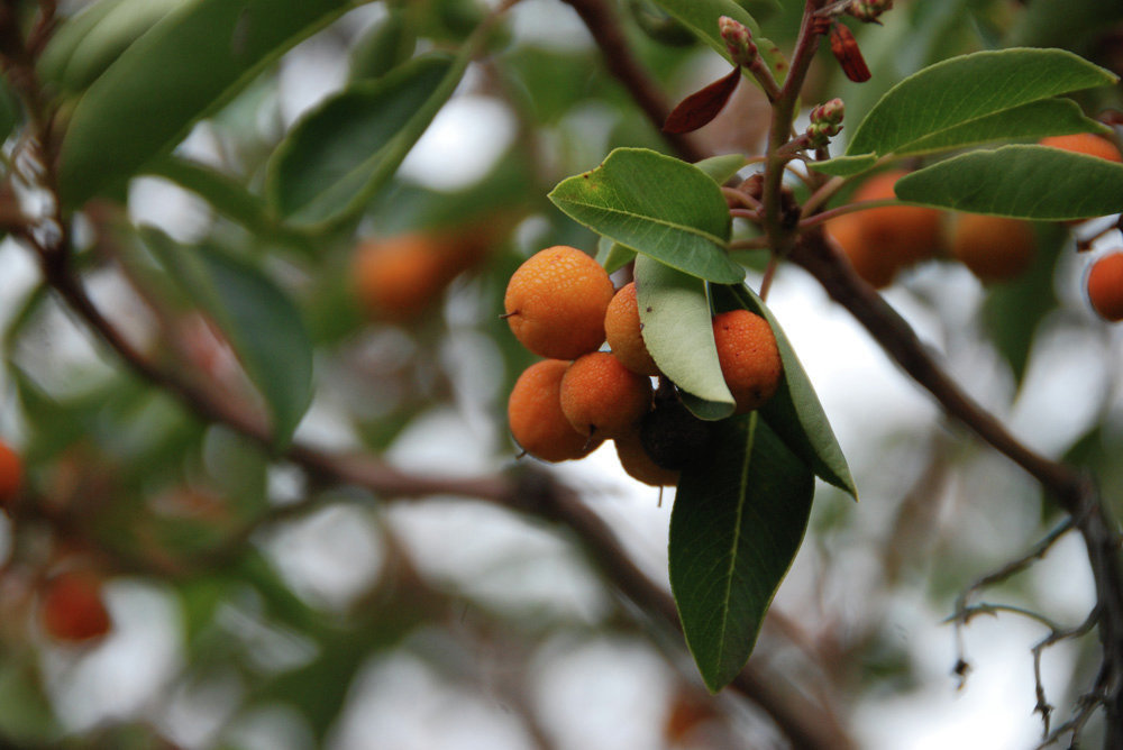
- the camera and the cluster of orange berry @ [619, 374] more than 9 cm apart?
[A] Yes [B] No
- A
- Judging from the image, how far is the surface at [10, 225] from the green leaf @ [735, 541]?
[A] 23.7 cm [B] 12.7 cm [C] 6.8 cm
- B
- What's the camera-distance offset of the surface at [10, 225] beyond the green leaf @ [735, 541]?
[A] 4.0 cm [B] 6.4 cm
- B
